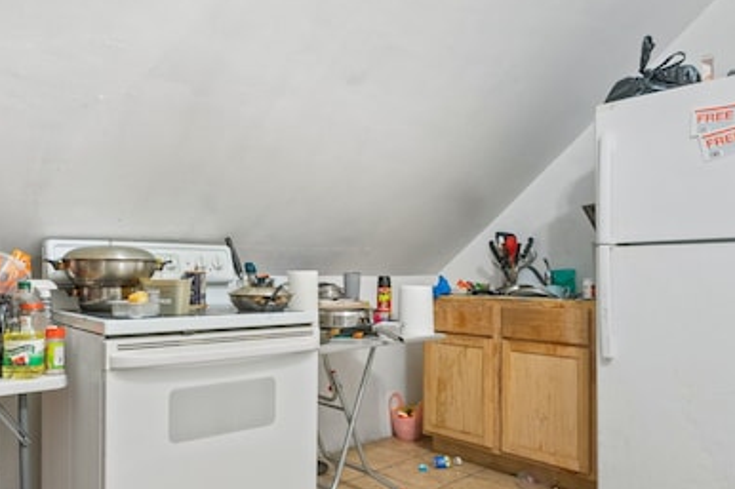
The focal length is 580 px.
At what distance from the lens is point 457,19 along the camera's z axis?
7.18 ft

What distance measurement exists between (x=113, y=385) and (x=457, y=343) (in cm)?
204

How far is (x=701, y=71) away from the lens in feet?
8.12

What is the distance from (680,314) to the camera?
2.25 meters

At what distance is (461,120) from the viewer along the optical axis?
2.64 metres

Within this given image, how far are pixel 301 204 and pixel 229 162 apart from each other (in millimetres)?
482

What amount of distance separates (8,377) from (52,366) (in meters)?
0.11

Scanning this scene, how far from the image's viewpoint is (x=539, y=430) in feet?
9.16

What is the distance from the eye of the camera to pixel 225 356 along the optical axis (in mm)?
1615

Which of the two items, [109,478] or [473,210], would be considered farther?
[473,210]

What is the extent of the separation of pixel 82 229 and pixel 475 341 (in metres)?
1.96

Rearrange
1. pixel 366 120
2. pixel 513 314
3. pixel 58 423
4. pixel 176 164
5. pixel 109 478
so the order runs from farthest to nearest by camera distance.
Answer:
pixel 513 314 > pixel 366 120 > pixel 176 164 > pixel 58 423 > pixel 109 478

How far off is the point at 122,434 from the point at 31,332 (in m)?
0.36

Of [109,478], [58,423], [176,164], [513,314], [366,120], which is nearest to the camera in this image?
[109,478]

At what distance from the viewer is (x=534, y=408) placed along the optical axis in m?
2.81

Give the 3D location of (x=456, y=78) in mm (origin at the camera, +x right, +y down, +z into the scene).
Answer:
(332, -653, 2417)

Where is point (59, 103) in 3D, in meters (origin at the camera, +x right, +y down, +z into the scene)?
(-0.88, -0.41, 1.56)

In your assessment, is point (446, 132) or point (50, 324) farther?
point (446, 132)

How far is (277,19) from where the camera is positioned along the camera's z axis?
177 centimetres

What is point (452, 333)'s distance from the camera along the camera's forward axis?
3.14m

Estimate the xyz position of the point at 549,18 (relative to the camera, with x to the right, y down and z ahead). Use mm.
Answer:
(684, -879, 2445)

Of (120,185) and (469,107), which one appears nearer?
(120,185)

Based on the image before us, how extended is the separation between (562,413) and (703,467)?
605mm
